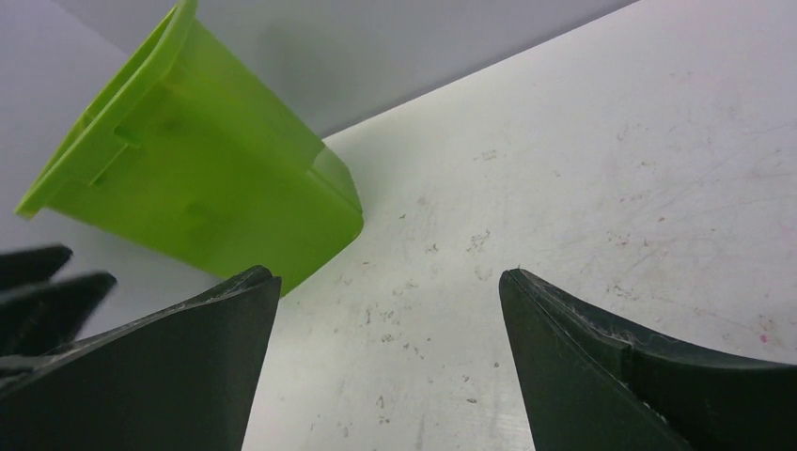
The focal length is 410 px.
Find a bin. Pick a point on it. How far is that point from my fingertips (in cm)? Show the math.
Where the fingertips would meet: at (387, 275), depth ~ 14.9 cm
Bin: at (207, 178), depth ~ 52.7 cm
Forward = object depth - fingertip depth = 52.7 - 14.9 = 37.8 cm
Right of the fingertips ~ -24.2 cm
Down from the fingertips ~ -7.8 cm
Total distance = sqrt(forward**2 + right**2 + down**2) = sqrt(37.8**2 + (-24.2)**2 + (-7.8)**2) = 45.6 cm
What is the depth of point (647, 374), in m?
0.065
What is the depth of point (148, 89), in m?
0.427
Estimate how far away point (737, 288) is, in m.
0.335
